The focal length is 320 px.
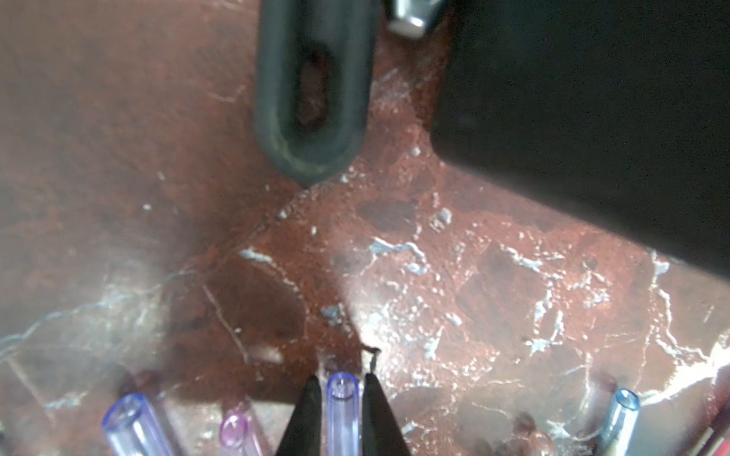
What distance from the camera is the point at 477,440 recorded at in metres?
0.133

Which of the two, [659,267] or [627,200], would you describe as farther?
[659,267]

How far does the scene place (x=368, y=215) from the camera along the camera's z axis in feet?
0.281

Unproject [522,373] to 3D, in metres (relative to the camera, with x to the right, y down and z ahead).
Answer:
(0.058, 0.050, 0.128)

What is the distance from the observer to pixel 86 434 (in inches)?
3.17

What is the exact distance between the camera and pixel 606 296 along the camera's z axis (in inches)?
5.09

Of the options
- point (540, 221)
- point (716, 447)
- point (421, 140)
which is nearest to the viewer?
point (421, 140)

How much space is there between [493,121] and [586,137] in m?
0.018

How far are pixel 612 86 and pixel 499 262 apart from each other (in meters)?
0.074

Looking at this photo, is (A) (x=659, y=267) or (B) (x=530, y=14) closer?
(B) (x=530, y=14)

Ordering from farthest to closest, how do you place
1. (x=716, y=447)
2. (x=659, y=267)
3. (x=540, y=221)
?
(x=716, y=447) > (x=659, y=267) > (x=540, y=221)

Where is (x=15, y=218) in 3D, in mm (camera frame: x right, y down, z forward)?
(-72, -2, 60)

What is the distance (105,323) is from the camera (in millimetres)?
73

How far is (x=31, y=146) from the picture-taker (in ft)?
0.186

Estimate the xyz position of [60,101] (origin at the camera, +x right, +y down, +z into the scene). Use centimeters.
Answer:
(-5.9, -2.3, 5.6)

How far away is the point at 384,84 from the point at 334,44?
22 mm

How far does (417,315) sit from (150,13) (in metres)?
0.097

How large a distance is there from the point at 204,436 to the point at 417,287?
7.4 cm

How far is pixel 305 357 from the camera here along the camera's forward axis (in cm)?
9.4

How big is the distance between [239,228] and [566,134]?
0.217 feet

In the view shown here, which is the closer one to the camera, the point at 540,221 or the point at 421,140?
the point at 421,140

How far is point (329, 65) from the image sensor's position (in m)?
0.059

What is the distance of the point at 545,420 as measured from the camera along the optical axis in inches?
5.63
